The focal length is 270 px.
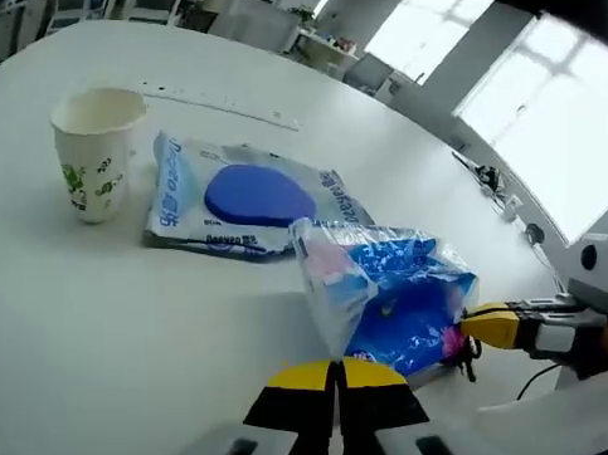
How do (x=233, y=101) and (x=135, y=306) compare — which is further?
(x=233, y=101)

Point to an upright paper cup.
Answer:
(96, 151)

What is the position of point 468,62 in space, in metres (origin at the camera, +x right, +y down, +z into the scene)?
(1.670, -1.819, 2.013)

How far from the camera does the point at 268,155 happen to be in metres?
0.287

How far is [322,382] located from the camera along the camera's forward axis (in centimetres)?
8.8

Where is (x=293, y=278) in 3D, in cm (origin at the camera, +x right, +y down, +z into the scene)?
(-0.9, 4.1, 21.4)

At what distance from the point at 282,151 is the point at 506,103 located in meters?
2.569

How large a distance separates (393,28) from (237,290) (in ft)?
14.711

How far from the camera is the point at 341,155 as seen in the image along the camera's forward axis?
42.2cm

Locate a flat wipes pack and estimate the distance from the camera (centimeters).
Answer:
(247, 199), 23.0 centimeters

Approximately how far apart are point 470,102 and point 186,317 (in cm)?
291.4

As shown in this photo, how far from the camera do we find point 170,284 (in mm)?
162

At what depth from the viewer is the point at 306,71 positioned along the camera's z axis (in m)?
0.790

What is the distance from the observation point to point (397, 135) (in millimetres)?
736

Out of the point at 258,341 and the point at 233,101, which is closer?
the point at 258,341

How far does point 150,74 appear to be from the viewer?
336mm

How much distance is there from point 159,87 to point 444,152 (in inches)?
43.01

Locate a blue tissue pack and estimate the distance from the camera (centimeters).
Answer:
(392, 302), 14.9 centimeters

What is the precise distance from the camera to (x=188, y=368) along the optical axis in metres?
0.131

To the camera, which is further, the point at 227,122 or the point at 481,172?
the point at 481,172

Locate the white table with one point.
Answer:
(77,333)
